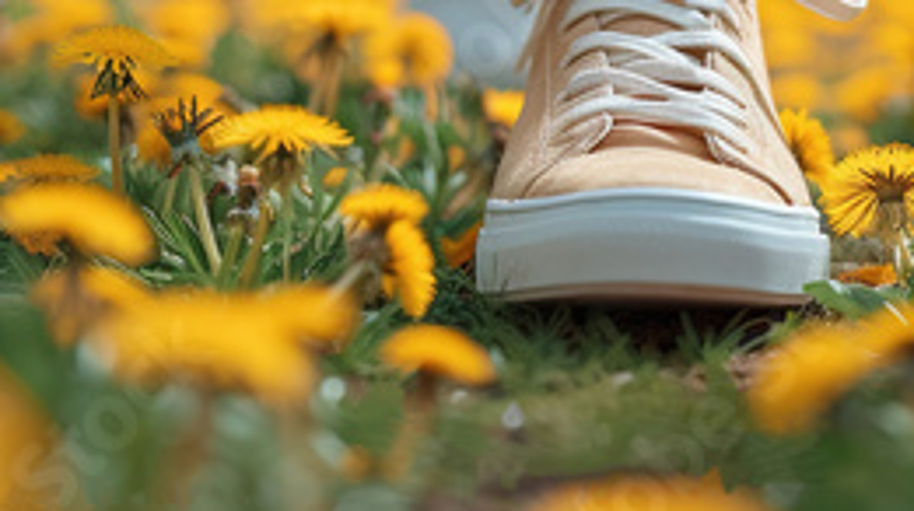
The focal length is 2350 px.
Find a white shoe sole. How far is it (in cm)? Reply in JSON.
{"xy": [649, 250], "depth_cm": 66.9}
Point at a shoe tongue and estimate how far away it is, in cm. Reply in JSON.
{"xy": [646, 33], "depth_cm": 74.4}
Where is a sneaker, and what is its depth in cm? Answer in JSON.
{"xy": [656, 120], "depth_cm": 72.0}
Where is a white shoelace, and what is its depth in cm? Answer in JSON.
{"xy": [684, 26], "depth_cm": 74.3}
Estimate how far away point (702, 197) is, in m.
0.674
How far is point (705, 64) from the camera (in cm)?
74.2
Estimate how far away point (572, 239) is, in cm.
67.4
